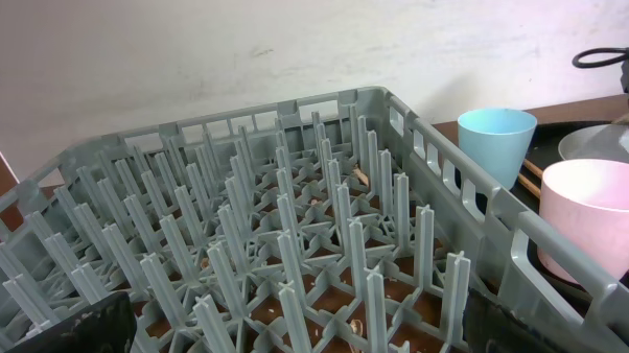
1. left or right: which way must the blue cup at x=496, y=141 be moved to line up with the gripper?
left
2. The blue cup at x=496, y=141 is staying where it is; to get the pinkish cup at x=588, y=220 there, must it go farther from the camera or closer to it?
farther
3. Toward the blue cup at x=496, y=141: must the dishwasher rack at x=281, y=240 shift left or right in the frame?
right
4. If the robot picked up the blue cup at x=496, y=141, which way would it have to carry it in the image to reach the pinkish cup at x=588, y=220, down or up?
down
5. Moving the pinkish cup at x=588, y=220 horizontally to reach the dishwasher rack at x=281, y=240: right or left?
left
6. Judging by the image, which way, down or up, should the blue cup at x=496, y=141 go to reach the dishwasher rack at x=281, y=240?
down
